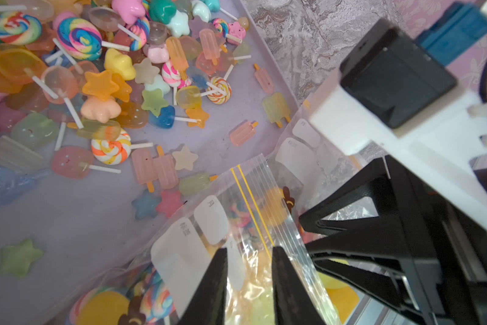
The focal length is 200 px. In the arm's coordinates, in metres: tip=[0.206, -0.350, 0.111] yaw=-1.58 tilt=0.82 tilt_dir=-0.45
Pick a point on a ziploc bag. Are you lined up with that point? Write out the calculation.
Ziploc bag: pixel (235, 216)
Spot straight below the gripper: (222, 238)
Error right in the image ≈ 0.010 m
Error up in the image ≈ 0.012 m
Image right, in the arm's axes = (cos(yaw), sin(yaw)) = (cos(-1.58), sin(-1.58)) = (-0.009, -1.000)
Image up, in the arm's axes = (-sin(yaw), cos(yaw)) = (1.000, -0.009)
Move = error right * image right + error up * image up = 0.010 * (-0.009, -1.000) + 0.012 * (1.000, -0.009) = (0.012, -0.010) m
New position = tip + move = (0.206, -0.350) + (0.012, -0.010) = (0.218, -0.360) m
Length of the move = sqrt(0.012^2 + (-0.010)^2) = 0.016 m
Lined up (within 0.02 m)? 0.016 < 0.02, so yes
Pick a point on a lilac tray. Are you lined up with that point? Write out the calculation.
Lilac tray: pixel (76, 216)
Spot straight below the gripper: (222, 238)
Error right in the image ≈ -0.094 m
Error up in the image ≈ 0.012 m
Image right, in the arm's axes = (cos(yaw), sin(yaw)) = (cos(-1.58), sin(-1.58)) = (-0.009, -1.000)
Image up, in the arm's axes = (-sin(yaw), cos(yaw)) = (1.000, -0.009)
Move = error right * image right + error up * image up = -0.094 * (-0.009, -1.000) + 0.012 * (1.000, -0.009) = (0.013, 0.094) m
New position = tip + move = (0.206, -0.350) + (0.013, 0.094) = (0.219, -0.256) m
Length of the move = sqrt(0.013^2 + 0.094^2) = 0.095 m
Lined up (within 0.02 m)? 0.095 >= 0.02, so no
